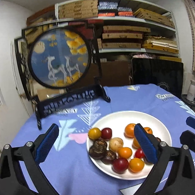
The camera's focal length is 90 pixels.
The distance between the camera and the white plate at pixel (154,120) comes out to 27.9 centimeters.
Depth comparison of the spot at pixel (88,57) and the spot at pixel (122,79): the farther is the spot at pixel (122,79).
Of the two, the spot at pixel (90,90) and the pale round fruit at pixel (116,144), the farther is the spot at pixel (90,90).
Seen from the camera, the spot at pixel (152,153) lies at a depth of 6.1 centimeters.
